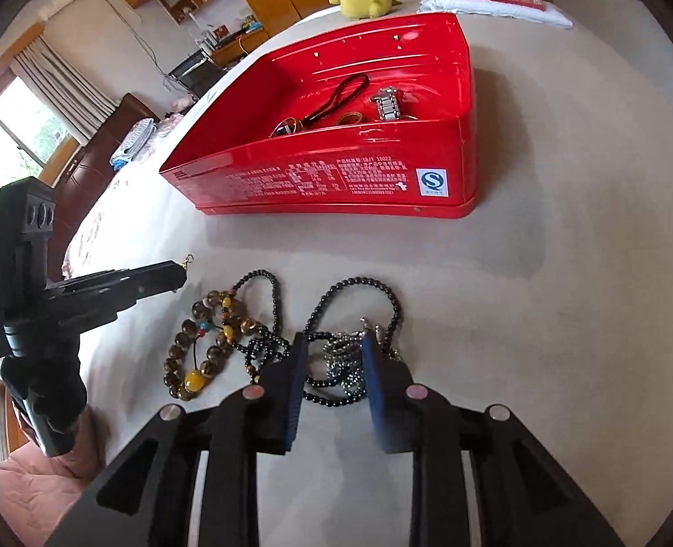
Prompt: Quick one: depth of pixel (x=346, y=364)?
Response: 13.0 centimetres

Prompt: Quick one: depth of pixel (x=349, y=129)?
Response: 11.2 centimetres

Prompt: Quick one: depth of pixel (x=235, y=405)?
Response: 7.1 centimetres

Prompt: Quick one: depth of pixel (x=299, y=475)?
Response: 11.3 centimetres

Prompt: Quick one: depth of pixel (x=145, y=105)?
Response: 182.1 centimetres

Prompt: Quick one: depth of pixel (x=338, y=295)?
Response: 15.2 centimetres

